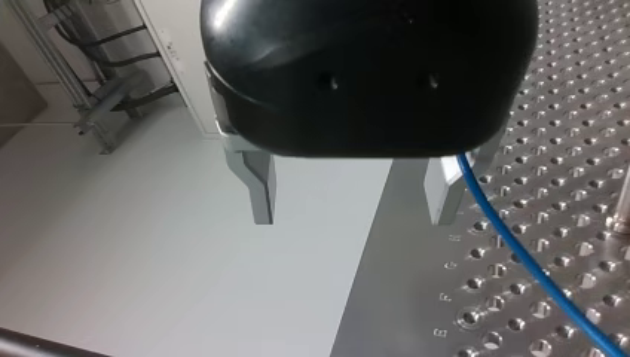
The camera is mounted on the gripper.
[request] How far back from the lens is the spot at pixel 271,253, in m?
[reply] 1.207 m
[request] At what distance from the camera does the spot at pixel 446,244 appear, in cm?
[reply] 25.3 cm
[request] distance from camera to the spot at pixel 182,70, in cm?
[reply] 152.0 cm
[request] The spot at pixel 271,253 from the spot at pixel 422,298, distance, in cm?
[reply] 99.9 cm
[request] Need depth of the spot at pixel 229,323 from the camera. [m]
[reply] 1.077 m
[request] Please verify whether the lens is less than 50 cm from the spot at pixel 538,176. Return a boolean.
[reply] True
